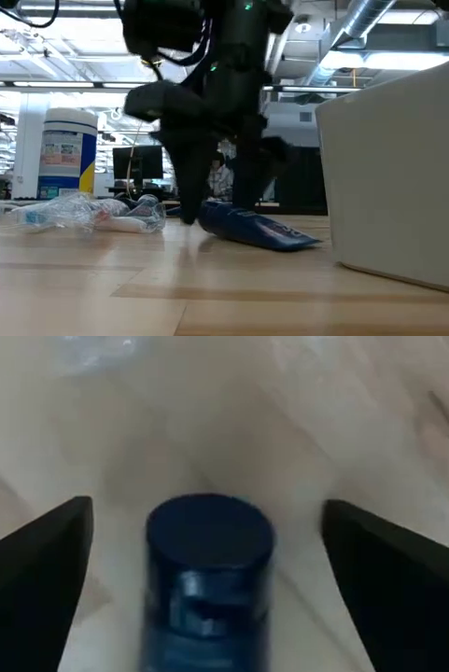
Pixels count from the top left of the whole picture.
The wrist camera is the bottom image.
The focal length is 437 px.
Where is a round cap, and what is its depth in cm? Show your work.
Pixel: (208, 539)
Endpoints: (210, 495), (210, 636)
Span in pixels = 636 - 495 = 141 px
True span ~ 3.2 cm
Distance = focal length * true span / span in pixels = 437 * 3.2 / 141 = 9.9 cm
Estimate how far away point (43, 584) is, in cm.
7.6
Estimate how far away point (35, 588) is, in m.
0.073
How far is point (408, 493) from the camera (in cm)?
10.3
